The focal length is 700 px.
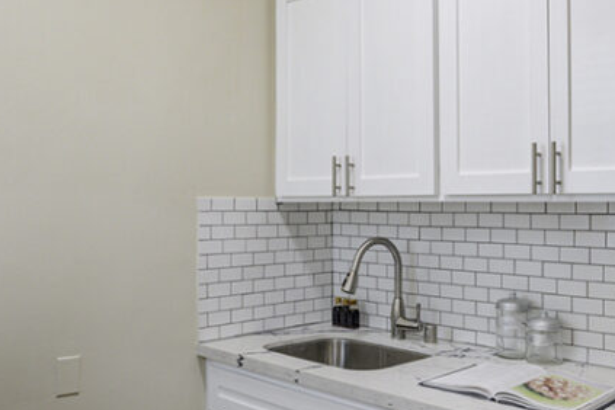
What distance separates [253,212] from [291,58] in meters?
0.60

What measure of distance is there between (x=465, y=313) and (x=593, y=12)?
3.70 ft

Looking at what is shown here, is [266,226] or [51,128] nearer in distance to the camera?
[51,128]

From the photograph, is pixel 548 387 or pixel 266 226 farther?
pixel 266 226

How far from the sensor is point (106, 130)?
236cm

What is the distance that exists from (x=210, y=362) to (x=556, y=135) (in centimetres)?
147

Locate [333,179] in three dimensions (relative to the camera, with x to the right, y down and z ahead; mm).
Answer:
(98, -88, 2436)

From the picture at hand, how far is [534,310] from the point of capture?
7.13 feet

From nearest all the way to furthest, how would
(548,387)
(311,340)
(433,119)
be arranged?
(548,387), (433,119), (311,340)

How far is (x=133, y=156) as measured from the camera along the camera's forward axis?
2418 millimetres

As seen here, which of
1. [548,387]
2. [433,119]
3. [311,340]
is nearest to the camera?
[548,387]

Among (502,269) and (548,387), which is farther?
(502,269)

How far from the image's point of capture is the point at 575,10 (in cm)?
175

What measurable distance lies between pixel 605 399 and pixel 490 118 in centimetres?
80

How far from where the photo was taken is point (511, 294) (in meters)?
2.27

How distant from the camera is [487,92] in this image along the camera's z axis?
6.40 ft

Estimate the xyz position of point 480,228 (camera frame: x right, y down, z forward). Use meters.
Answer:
(0.60, 0.08, 2.37)

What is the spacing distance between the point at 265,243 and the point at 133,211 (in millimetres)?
543

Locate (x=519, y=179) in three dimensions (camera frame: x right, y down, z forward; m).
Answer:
(0.58, -0.07, 1.86)

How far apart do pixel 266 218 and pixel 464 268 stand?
2.60 feet

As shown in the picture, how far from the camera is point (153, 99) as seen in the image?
2.46 m

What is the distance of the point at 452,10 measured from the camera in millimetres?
2044

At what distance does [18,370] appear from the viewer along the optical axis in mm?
2185
